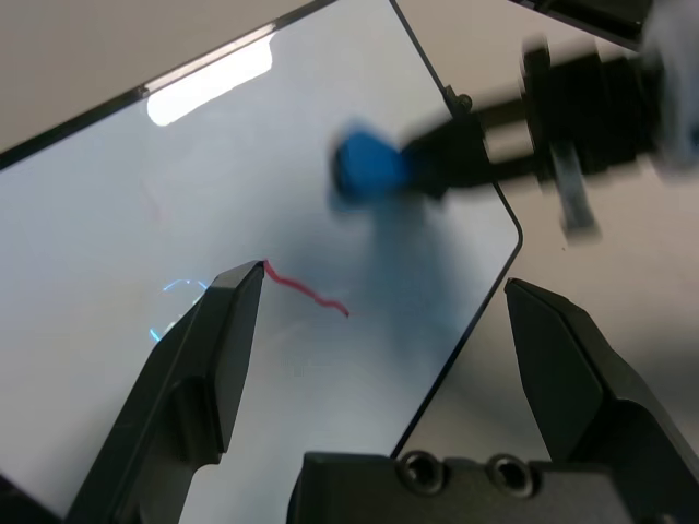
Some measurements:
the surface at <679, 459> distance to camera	0.07 m
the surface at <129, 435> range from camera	0.07 m
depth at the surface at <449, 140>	0.24 m
